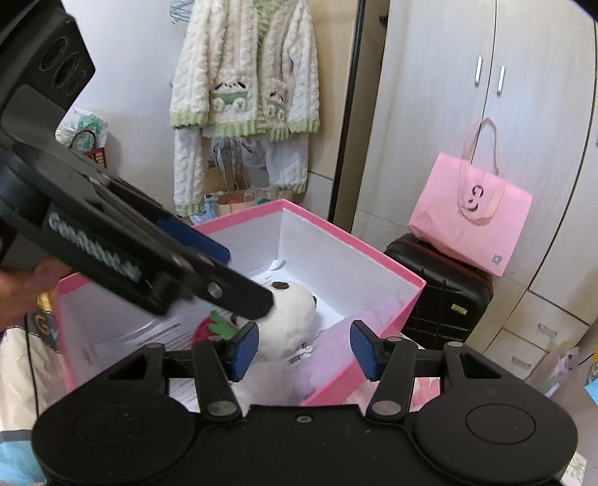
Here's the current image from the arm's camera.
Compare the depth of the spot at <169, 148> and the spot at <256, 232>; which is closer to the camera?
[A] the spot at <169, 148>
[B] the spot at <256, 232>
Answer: B
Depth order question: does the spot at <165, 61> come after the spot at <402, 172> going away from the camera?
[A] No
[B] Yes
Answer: B
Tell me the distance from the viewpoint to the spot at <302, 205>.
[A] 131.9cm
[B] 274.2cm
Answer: A
